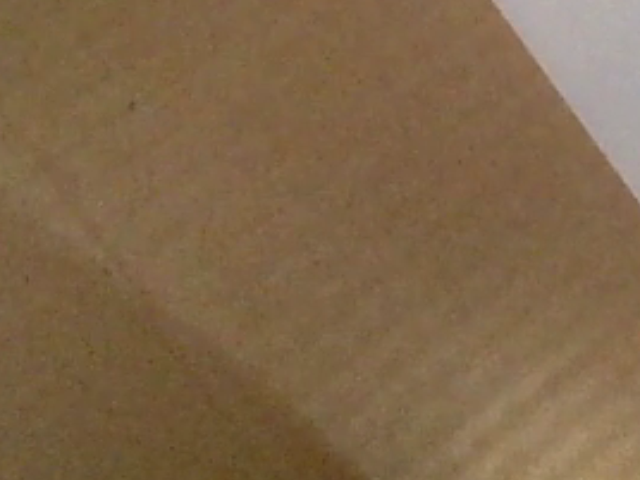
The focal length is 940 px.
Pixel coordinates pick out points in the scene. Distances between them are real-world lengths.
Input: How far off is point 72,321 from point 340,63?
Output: 3.8 cm.
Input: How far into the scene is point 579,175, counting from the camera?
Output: 10.3 cm.
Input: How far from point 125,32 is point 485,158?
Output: 4.0 cm.
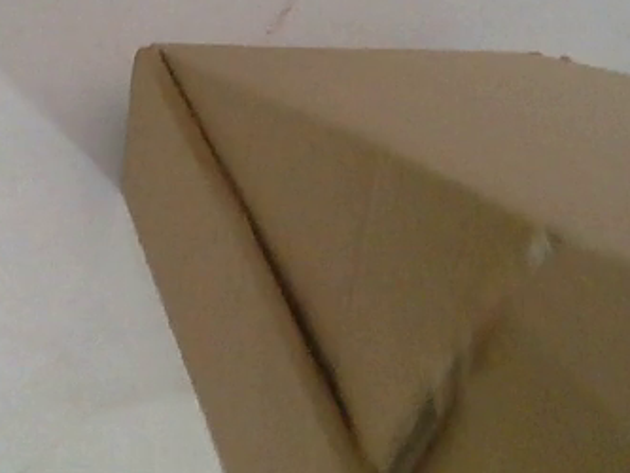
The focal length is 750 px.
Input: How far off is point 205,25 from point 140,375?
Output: 12.0 cm.
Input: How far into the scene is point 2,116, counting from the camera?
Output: 21.7 cm.
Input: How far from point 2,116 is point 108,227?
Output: 4.7 cm.
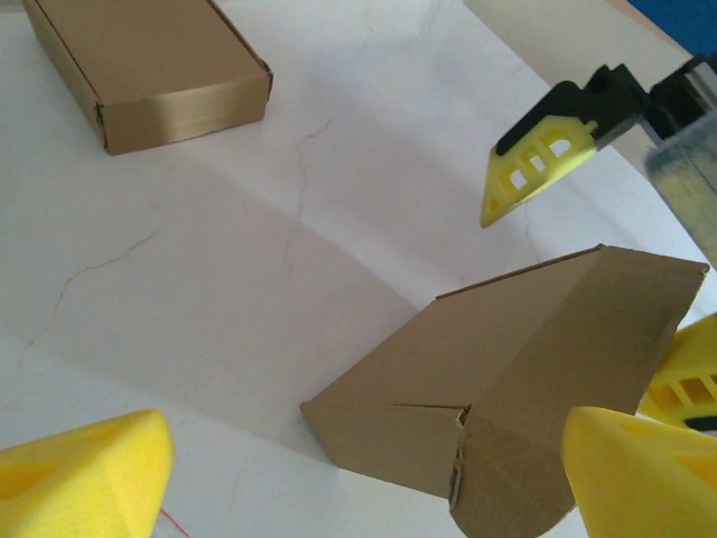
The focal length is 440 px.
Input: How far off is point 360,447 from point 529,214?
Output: 35.9 cm.
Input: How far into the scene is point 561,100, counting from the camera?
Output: 16.4 cm.
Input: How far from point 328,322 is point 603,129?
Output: 24.2 cm.
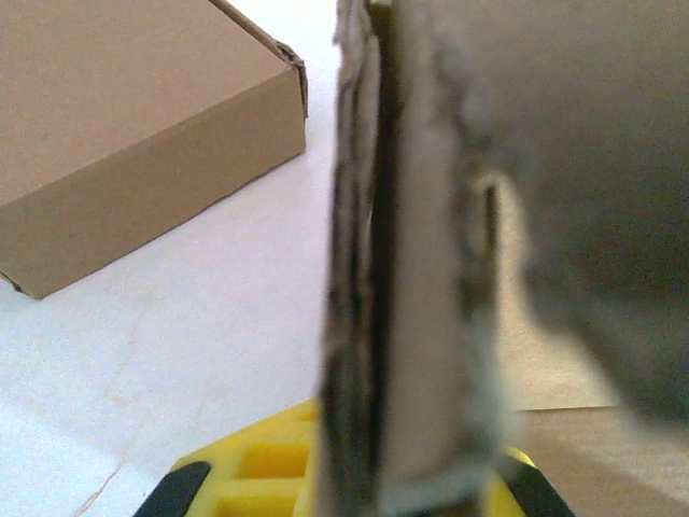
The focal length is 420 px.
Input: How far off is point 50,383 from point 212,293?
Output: 7.1 cm.
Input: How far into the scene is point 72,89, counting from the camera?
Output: 18.0 cm.
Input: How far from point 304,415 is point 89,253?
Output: 15.1 cm.
